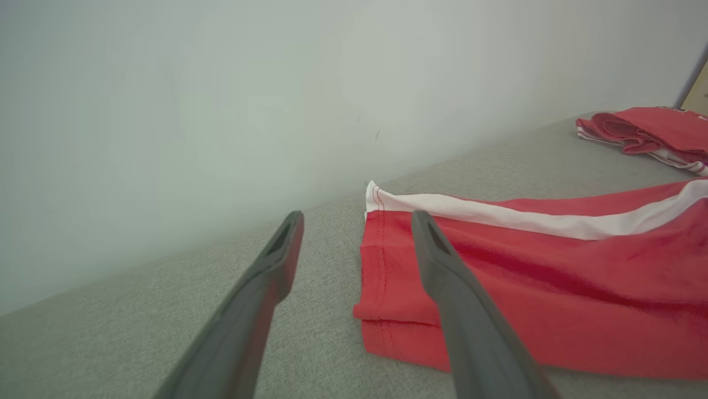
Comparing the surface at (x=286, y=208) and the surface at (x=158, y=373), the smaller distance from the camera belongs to the surface at (x=158, y=373).
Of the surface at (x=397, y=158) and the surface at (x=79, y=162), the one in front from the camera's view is the surface at (x=79, y=162).
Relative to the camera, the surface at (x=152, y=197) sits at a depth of 380 mm.
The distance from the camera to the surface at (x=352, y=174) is 500 mm.
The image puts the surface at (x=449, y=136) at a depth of 546 mm.
